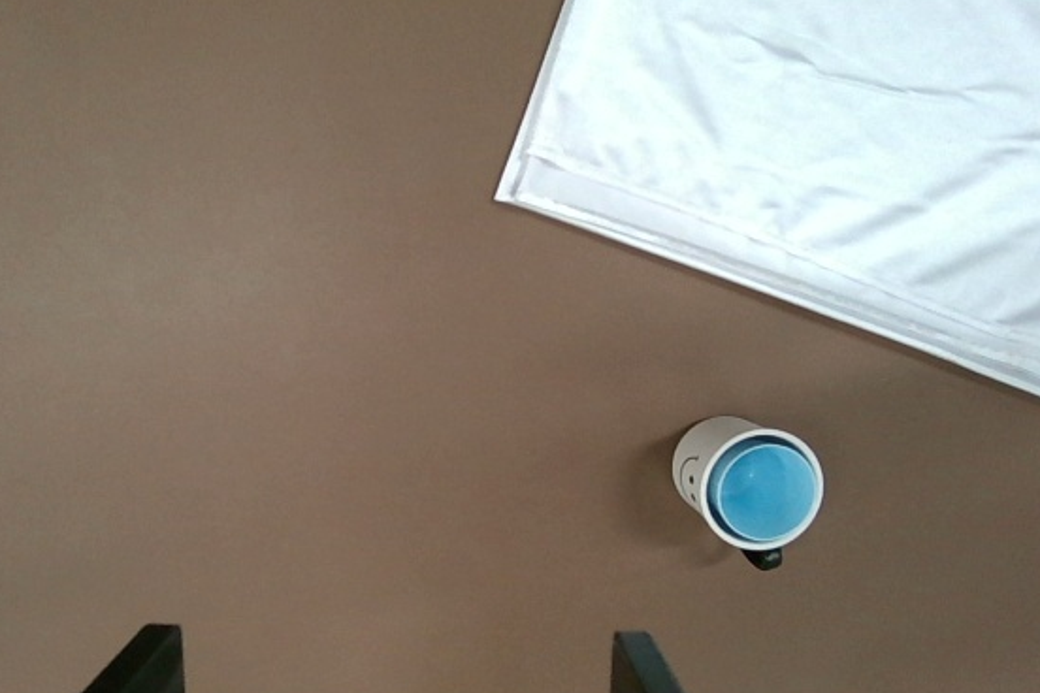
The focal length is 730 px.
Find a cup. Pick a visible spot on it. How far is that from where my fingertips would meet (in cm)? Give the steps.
Where the fingertips would meet: at (399, 666), depth: about 16.4 cm
Cup: at (747, 475), depth: about 55.7 cm
Ahead = object depth - fingertip depth = 55.7 - 16.4 = 39.3 cm
Right of the fingertips: about 24.2 cm
Down from the fingertips: about 0.3 cm
Total distance = sqrt(ahead^2 + right^2 + down^2) = sqrt(39.3^2 + 24.2^2 + 0.3^2) = 46.2 cm
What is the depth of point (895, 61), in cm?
59.4
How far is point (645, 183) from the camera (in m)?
0.604
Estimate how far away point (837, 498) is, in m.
0.644
